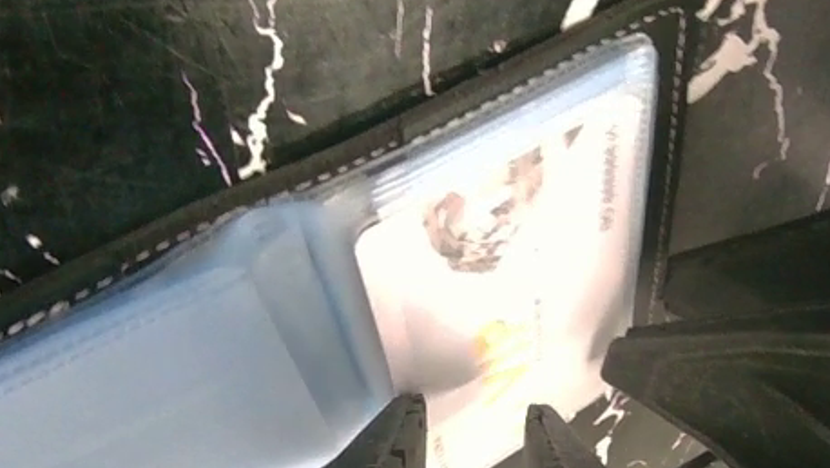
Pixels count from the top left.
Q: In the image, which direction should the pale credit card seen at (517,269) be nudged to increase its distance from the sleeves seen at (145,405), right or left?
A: Right.
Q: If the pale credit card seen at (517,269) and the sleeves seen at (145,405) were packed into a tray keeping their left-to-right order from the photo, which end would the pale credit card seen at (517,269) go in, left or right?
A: Right.
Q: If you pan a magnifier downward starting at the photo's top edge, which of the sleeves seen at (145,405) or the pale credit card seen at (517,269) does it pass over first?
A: The pale credit card.
